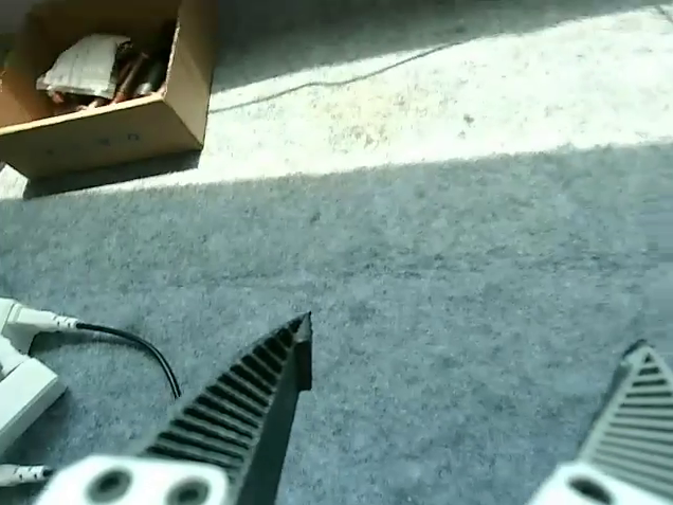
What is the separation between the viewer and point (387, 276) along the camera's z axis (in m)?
0.257

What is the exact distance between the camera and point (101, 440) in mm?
258

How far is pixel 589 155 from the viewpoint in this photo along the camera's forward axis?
0.259m

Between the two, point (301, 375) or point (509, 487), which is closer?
point (301, 375)

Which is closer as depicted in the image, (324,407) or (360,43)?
(324,407)

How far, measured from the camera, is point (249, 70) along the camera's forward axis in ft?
1.185

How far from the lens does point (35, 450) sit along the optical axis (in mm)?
265

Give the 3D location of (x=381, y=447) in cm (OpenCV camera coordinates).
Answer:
(2.1, 9.0, 22.1)

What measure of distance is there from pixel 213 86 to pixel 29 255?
7.00 inches

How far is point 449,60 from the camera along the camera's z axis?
315 mm

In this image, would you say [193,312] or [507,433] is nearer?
[507,433]

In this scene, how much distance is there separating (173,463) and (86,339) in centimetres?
24.8

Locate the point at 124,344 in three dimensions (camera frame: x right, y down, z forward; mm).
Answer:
(-124, 54, 281)

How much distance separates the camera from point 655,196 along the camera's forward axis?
24.0 cm

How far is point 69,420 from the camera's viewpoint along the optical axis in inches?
10.54

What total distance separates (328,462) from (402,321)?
7.6 centimetres

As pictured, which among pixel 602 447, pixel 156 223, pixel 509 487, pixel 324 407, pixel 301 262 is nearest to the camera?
pixel 602 447

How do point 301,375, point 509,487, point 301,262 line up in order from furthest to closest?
point 301,262 > point 509,487 > point 301,375

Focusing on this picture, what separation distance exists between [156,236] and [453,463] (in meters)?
0.222

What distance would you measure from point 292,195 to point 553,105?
0.162 metres

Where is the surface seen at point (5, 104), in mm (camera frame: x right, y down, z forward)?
(-243, -109, 352)

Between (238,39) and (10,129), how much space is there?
17.6 centimetres

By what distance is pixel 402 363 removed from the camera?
0.235m
